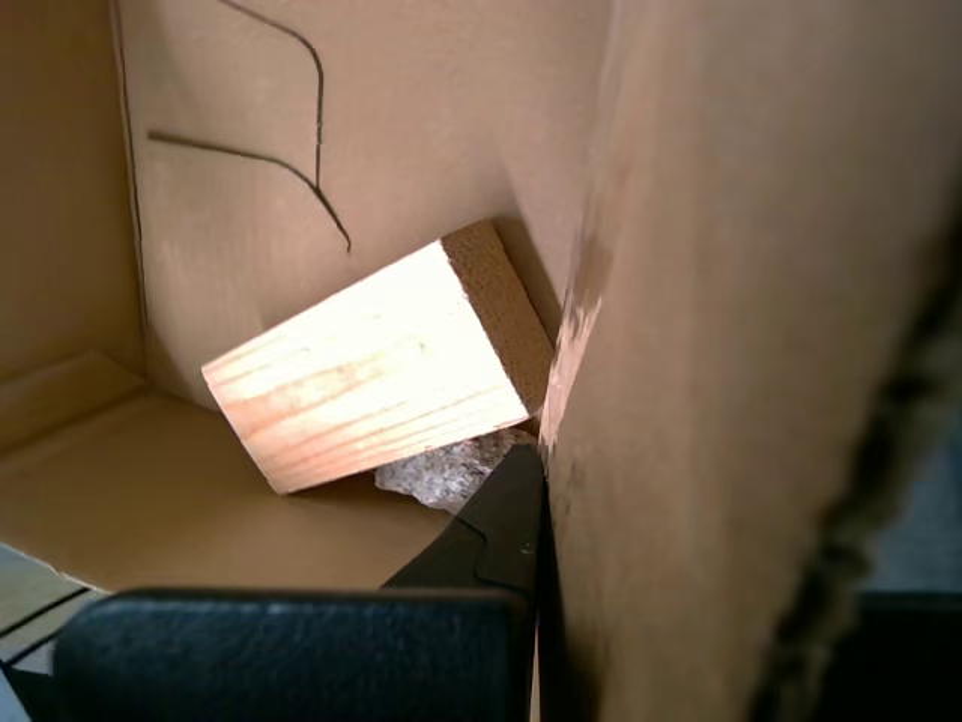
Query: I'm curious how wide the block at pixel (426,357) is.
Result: 5.8 cm
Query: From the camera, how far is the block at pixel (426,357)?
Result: 17.4 cm
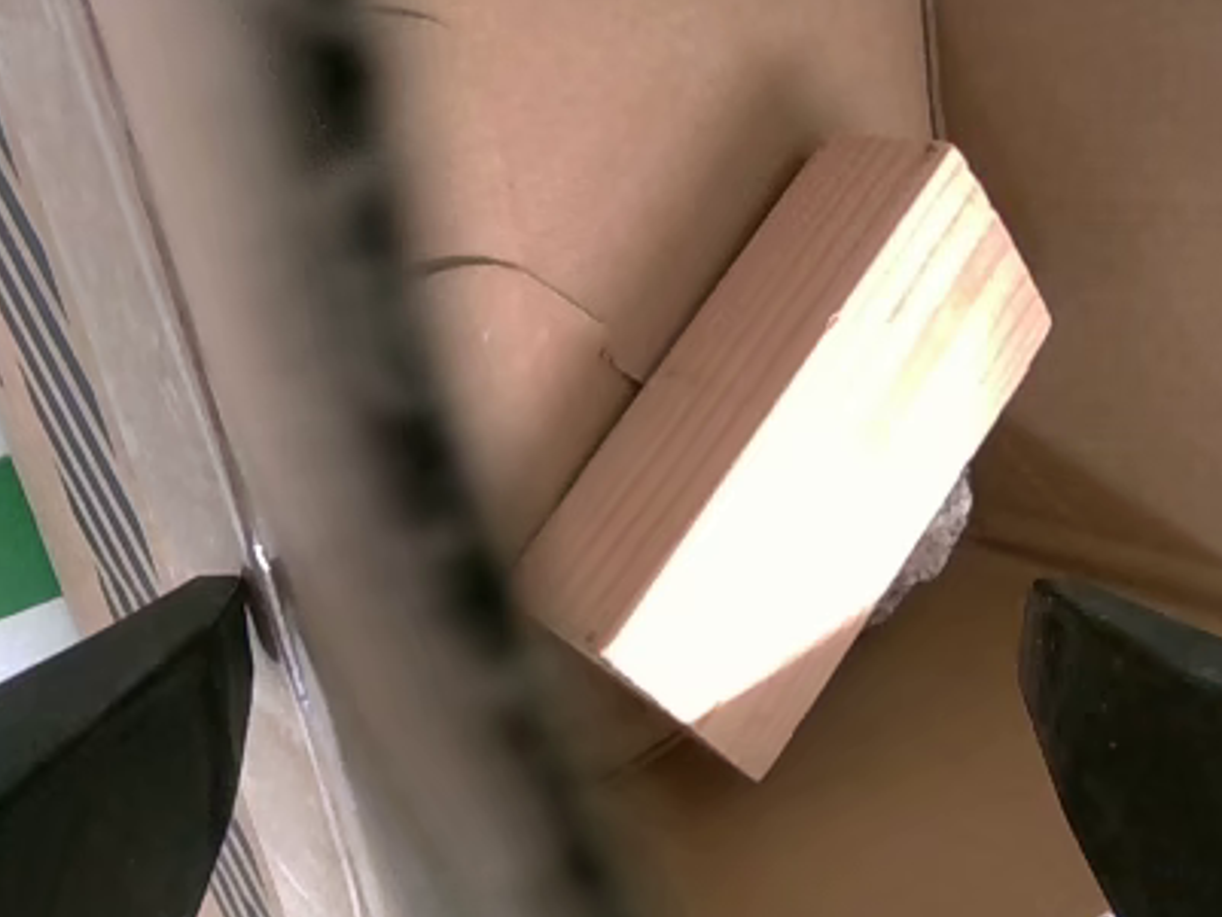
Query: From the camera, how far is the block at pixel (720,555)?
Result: 22.7 cm
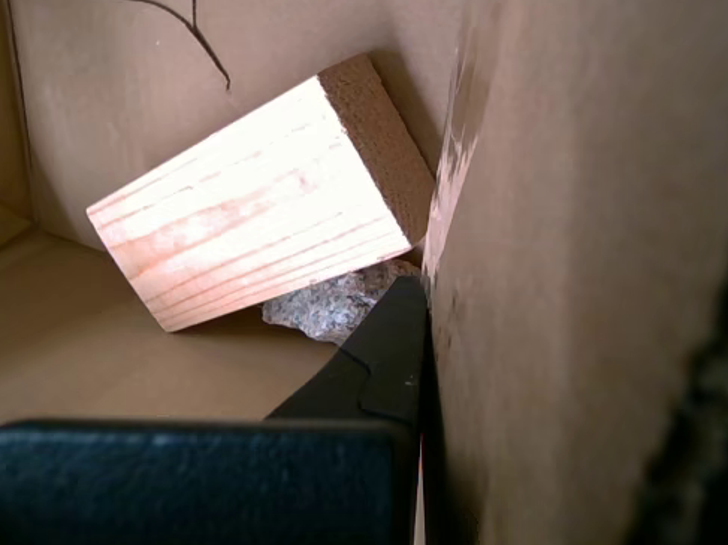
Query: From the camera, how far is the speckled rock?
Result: 20.8 cm
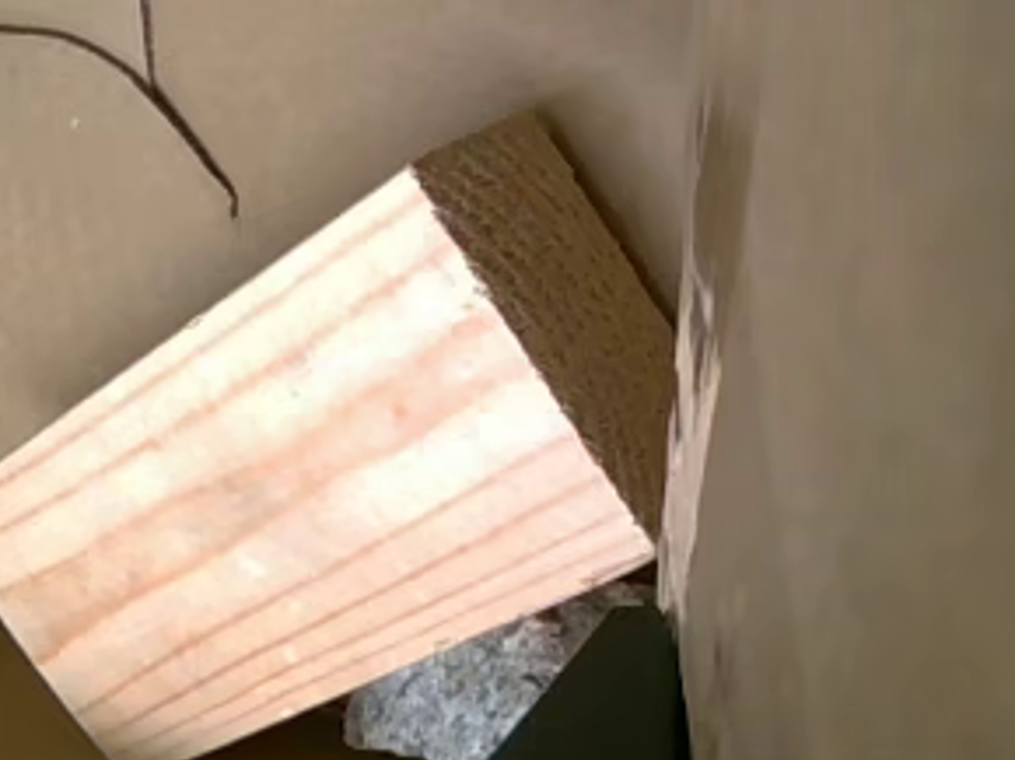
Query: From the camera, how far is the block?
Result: 18.0 cm
